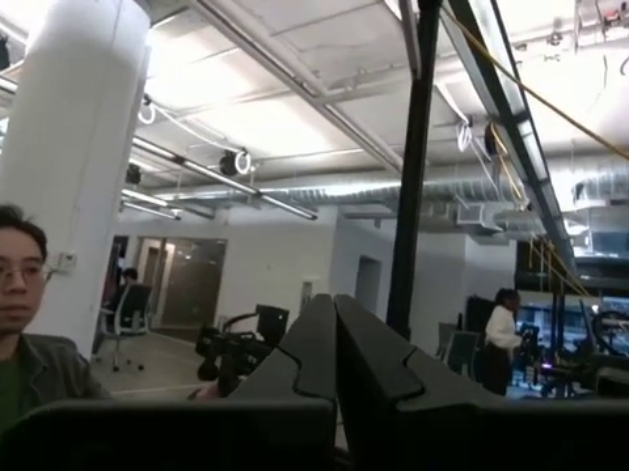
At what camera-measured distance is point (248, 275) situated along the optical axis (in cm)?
514.8

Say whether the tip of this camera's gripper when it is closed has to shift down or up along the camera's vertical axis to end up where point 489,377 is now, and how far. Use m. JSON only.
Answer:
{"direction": "down", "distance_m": 1.196}

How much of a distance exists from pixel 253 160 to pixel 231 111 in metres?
0.941

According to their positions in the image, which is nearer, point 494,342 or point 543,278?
point 494,342

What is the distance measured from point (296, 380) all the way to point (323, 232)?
16.832 ft

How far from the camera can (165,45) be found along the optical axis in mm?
2877

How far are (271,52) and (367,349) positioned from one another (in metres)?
2.995

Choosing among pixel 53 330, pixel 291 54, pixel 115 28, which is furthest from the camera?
pixel 291 54

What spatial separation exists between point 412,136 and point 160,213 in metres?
4.959

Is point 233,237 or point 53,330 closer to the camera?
point 53,330

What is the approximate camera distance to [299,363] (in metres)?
0.069

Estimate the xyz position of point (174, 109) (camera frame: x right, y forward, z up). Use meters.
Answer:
(-1.219, 3.669, 1.103)

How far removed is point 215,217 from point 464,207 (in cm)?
298.2

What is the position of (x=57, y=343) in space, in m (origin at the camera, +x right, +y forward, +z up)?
(-0.595, 0.953, -0.250)

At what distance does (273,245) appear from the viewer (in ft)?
17.072

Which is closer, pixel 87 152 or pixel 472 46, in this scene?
pixel 472 46

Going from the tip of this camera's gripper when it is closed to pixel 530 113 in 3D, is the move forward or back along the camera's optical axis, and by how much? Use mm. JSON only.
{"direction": "forward", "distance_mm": 2118}

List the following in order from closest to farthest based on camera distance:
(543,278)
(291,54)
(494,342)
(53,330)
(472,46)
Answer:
(472,46), (53,330), (291,54), (494,342), (543,278)

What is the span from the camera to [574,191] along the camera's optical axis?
4.095 metres

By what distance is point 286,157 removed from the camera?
4507mm

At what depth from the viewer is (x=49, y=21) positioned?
228.3cm

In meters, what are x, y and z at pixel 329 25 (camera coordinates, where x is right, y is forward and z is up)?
(0.090, 2.602, 1.283)

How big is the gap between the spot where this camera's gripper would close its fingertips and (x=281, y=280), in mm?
5045

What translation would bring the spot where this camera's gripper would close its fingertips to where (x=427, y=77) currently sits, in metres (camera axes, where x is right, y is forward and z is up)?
(0.217, 0.740, 0.331)

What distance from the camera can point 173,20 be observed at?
2653 mm

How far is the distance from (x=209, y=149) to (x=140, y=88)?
179.5cm

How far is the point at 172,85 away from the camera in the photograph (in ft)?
10.963
